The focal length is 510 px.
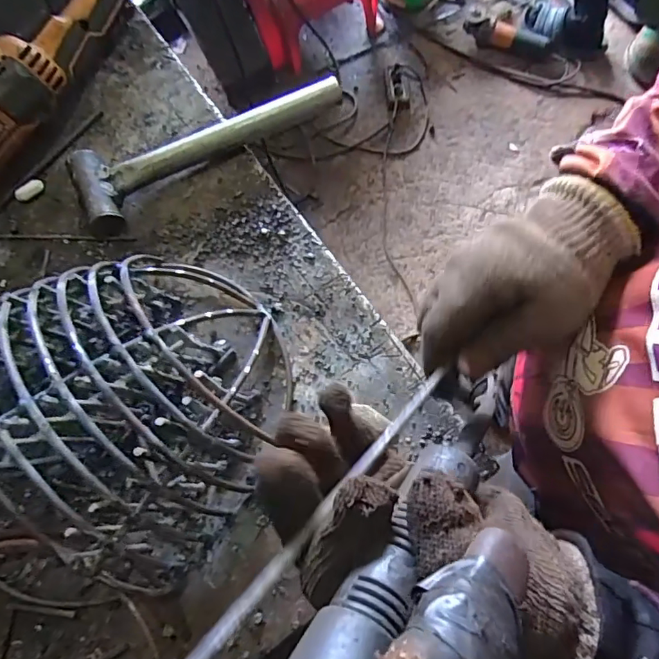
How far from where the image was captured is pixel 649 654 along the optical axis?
21.4 cm

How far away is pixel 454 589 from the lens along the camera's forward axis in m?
0.150

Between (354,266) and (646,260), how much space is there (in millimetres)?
1115

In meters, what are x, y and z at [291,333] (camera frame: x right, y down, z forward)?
(-0.030, 0.003, 0.410)

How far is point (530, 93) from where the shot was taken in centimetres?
145.7

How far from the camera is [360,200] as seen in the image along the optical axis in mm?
1436

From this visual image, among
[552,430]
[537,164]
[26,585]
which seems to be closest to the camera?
[552,430]

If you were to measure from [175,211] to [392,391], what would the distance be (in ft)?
0.812

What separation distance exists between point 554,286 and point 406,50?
1478 millimetres

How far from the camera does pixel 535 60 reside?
1451 mm

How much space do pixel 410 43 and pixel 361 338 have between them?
4.719 ft

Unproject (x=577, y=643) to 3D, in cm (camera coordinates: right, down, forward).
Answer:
(10.8, 13.7, 21.1)

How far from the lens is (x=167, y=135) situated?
1.588ft

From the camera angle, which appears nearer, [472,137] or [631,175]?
[631,175]

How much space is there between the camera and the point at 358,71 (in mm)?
1548

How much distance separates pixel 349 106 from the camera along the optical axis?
1511mm

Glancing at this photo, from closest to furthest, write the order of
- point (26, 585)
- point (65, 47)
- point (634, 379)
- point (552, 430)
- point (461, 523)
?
point (461, 523), point (634, 379), point (552, 430), point (26, 585), point (65, 47)

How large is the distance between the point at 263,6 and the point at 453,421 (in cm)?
140.2

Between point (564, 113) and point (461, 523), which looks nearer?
point (461, 523)

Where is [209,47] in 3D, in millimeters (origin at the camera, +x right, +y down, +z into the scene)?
(-327, -779, 1448)

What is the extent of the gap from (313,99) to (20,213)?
28.0cm

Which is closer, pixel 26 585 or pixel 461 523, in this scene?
pixel 461 523

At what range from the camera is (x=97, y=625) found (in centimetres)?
36.9
